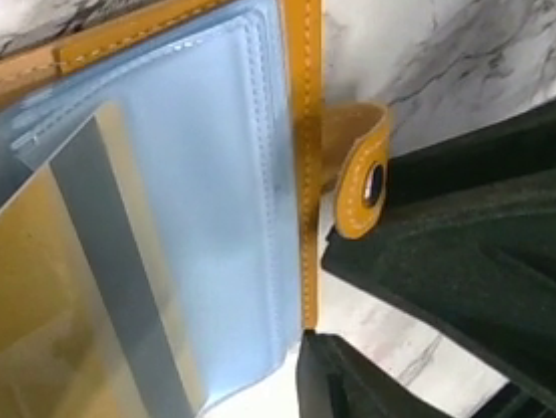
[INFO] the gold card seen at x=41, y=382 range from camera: 12.6 cm.
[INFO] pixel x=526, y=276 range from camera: 17.3 cm.
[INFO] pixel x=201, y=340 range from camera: 17.5 cm.
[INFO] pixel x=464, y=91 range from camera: 22.7 cm.
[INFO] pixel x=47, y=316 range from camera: 12.4 cm.
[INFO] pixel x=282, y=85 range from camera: 15.9 cm.
